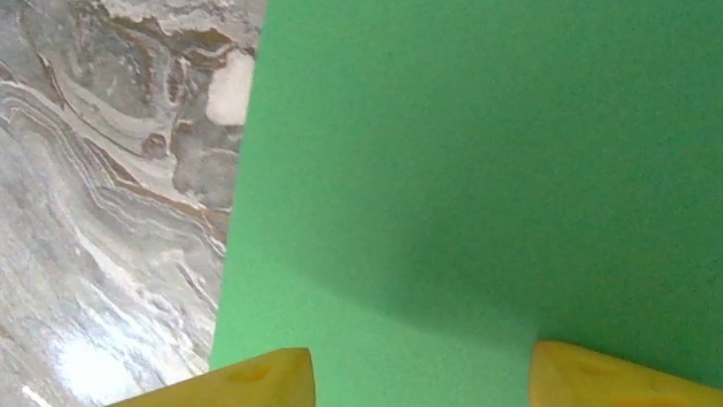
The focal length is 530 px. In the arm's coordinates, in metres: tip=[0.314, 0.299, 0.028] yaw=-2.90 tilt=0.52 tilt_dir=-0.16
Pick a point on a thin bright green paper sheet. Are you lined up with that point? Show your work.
Thin bright green paper sheet: pixel (547, 109)
Going straight down, the gripper lands at: (444, 344)
Offset right in the picture ≈ 0.019 m
Offset up in the picture ≈ 0.046 m
Picture right, in the arm's axes = (cos(yaw), sin(yaw)) = (cos(-2.90), sin(-2.90)) = (-0.971, -0.239)
Picture up, in the arm's axes = (-sin(yaw), cos(yaw)) = (0.239, -0.971)
Move = offset right · picture right + offset up · picture up = 0.019 · (-0.971, -0.239) + 0.046 · (0.239, -0.971) = (-0.007, -0.049) m
Goal = tip + move = (0.314, 0.299) + (-0.007, -0.049) = (0.307, 0.250) m
Distance to move = √((-0.007)² + (-0.049)²) = 0.049 m
Lined up (within 0.02 m)? 0.049 ≥ 0.02, so no
